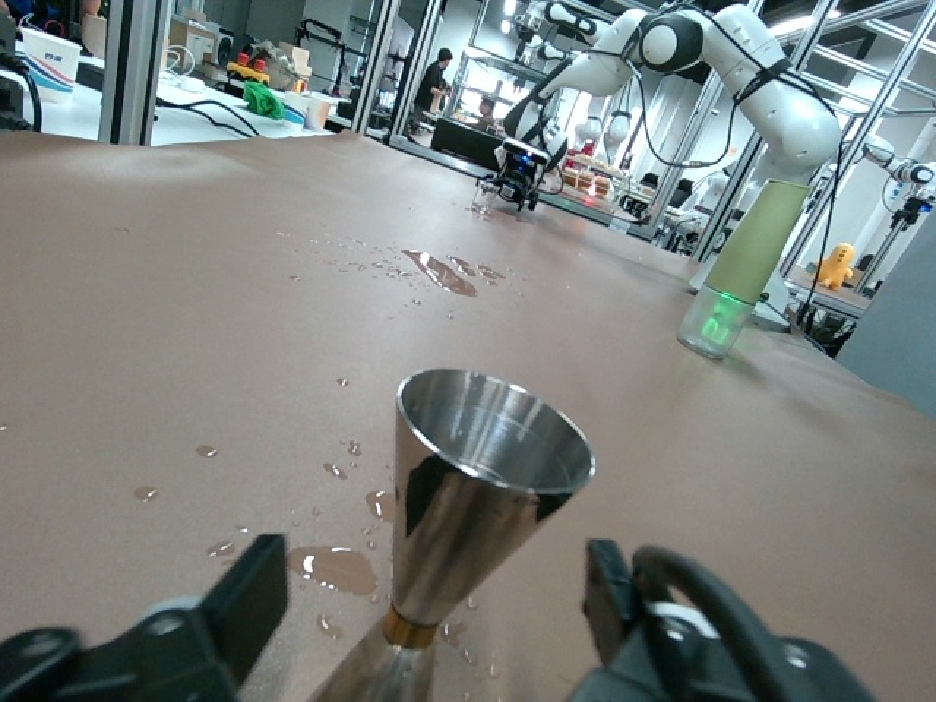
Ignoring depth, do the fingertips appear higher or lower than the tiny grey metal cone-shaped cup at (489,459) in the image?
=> The fingertips are lower in the image.
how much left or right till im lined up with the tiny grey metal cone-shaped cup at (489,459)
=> Close to 1.5 cm to the right.
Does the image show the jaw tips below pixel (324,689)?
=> No.
